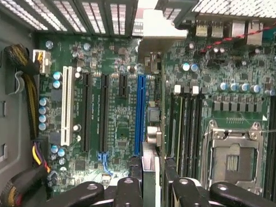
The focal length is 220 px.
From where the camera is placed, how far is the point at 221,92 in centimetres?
26.1

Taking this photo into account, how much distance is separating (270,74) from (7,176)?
0.306 metres

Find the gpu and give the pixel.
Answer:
[151, 161]

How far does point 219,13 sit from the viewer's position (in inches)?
8.69

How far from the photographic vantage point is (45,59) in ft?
0.740

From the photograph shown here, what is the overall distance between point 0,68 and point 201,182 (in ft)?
0.797

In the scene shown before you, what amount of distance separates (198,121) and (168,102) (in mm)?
42

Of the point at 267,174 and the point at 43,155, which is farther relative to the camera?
the point at 267,174

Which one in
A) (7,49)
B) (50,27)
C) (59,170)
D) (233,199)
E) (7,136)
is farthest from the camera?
(59,170)

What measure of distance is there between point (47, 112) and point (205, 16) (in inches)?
7.86

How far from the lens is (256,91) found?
0.836 feet

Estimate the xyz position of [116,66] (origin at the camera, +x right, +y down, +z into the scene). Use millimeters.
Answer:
(-25, -43, 251)

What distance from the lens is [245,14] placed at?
0.218 m

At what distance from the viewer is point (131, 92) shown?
9.99 inches

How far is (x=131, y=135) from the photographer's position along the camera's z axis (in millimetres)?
257

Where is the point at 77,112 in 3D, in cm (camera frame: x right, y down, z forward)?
(-6.9, 1.0, 25.0)

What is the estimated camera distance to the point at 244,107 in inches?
10.13

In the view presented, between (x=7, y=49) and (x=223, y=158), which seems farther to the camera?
(x=223, y=158)
